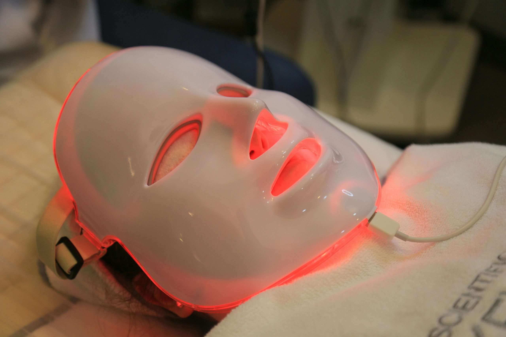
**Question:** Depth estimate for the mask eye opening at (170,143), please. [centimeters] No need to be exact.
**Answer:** 36

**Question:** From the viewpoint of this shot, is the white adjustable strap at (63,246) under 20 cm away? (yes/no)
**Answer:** no

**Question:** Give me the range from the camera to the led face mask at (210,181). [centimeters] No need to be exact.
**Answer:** 34

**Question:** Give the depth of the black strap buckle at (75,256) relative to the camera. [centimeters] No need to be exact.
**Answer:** 38

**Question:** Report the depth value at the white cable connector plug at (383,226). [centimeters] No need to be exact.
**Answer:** 35

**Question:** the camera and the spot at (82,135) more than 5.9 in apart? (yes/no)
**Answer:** yes

